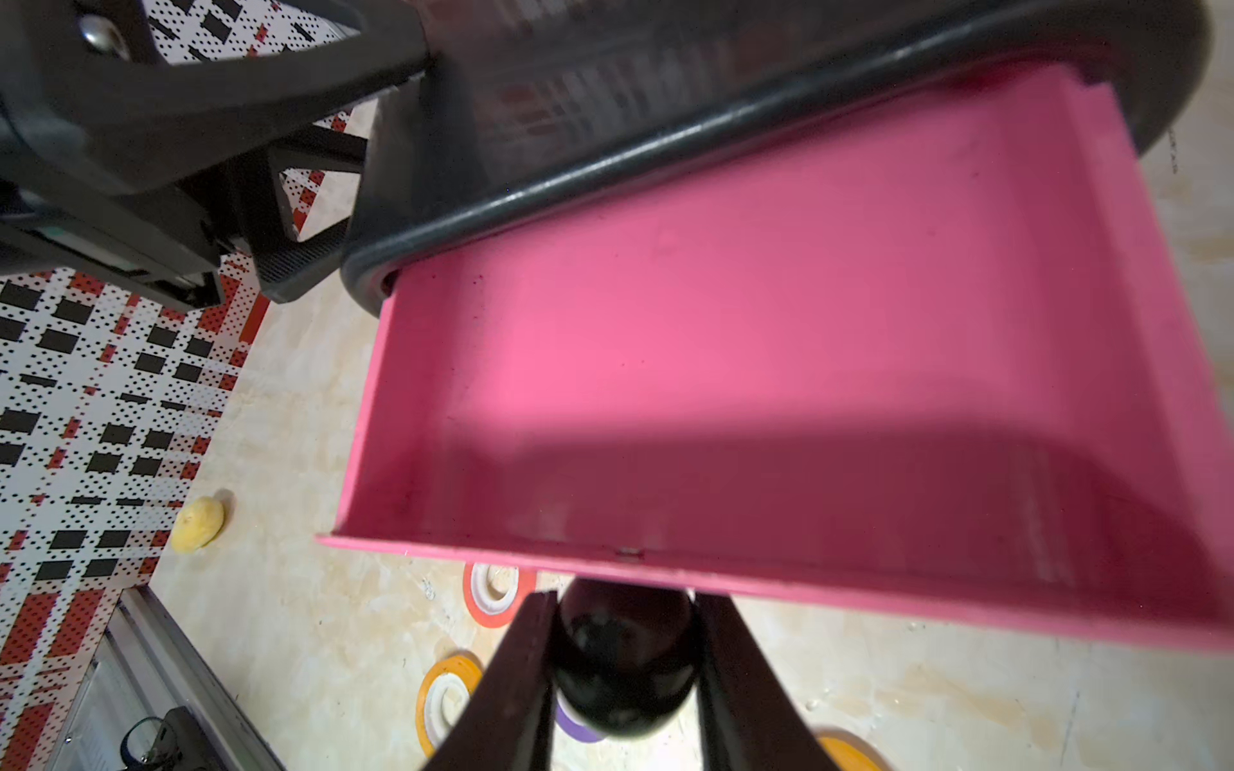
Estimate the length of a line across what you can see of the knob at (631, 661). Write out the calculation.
Real size ≈ 2.5 cm
Edge pixels: (558, 654), (696, 668)
Apparent size = √((696 − 558)² + (668 − 654)²) = 139 px
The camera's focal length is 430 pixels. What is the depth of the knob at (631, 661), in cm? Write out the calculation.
Depth = focal length × real size / apparent size = 430 × 2.5 / 139 = 7.7 cm
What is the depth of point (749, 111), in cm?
7.9
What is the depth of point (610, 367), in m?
0.122
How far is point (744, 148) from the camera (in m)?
0.084
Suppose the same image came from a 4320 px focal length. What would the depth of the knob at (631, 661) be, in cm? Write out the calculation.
Depth = focal length × real size / apparent size = 4320 × 2.5 / 139 = 77.7 cm
